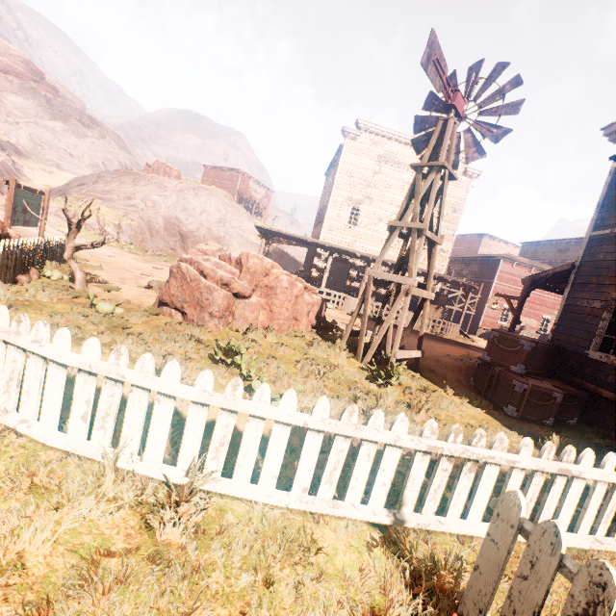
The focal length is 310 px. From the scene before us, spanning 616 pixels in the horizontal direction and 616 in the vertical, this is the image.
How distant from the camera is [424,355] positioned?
406 inches

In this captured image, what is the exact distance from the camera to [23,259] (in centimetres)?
733

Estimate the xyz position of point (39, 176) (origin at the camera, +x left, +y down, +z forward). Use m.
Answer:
(35.71, -17.50, 41.03)

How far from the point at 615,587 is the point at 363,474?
1590mm

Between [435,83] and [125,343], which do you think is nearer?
[125,343]

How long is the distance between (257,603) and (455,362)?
954 cm

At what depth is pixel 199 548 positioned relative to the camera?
85.4 inches

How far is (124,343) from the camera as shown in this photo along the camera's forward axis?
517cm

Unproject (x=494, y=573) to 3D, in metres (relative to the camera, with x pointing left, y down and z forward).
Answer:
(-1.17, 1.66, 1.93)

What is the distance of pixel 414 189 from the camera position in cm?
814

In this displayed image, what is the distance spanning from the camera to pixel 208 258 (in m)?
8.20

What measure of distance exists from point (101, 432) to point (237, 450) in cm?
132

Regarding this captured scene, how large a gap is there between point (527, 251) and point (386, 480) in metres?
40.8

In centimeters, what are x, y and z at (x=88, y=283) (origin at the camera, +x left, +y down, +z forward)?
(640, -71, 896)

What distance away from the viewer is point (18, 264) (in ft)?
23.4

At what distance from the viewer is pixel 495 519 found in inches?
78.4

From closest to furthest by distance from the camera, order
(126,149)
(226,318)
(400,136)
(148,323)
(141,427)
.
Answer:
1. (141,427)
2. (148,323)
3. (226,318)
4. (400,136)
5. (126,149)

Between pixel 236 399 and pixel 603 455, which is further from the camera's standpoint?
pixel 603 455

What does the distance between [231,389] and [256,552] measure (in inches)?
44.7

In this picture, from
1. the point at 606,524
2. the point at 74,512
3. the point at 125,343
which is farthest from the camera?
the point at 125,343

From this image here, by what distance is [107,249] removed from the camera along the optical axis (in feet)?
62.4

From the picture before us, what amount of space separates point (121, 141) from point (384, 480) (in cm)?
7997

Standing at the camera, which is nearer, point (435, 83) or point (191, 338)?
point (191, 338)
